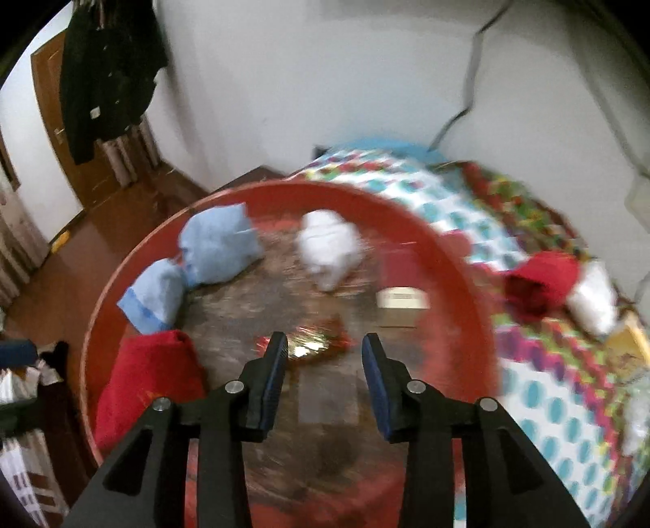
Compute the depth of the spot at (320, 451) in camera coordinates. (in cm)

12.7 centimeters

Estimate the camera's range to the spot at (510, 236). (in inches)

9.1 inches

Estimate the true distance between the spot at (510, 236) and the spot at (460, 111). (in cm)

17.4 centimeters

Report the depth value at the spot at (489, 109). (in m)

0.209 meters

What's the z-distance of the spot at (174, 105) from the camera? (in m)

0.907 meters

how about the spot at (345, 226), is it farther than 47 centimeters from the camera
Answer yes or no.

no

